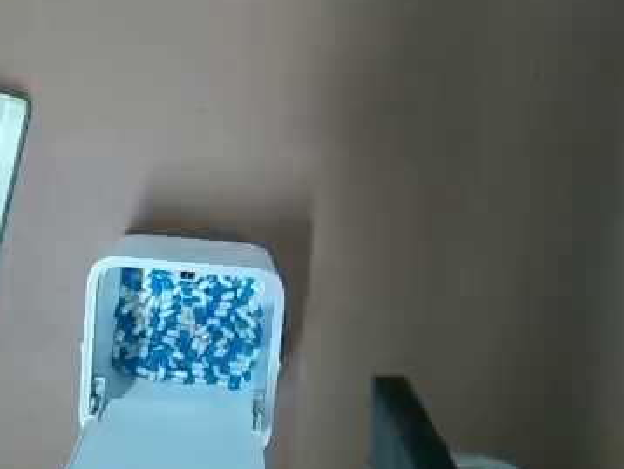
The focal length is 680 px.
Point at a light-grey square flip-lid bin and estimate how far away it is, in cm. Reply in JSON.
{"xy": [183, 312], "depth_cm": 62.3}
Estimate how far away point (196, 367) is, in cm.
62.8
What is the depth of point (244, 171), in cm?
61.9
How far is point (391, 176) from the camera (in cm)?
61.7
